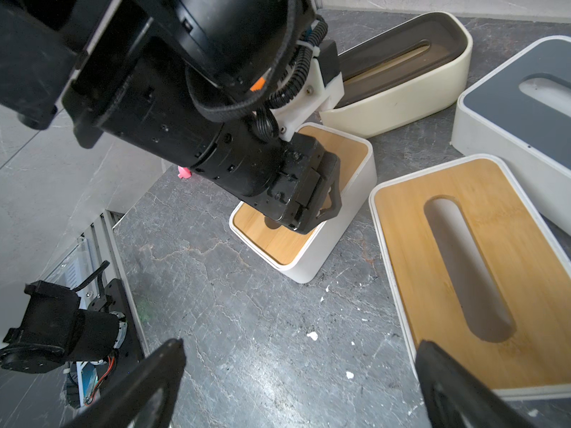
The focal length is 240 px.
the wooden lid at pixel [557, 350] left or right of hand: right
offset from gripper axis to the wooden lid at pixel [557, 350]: right: 16.7 centimeters, down: 5.8 centimeters
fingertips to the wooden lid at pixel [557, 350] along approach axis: 4.4 centimeters
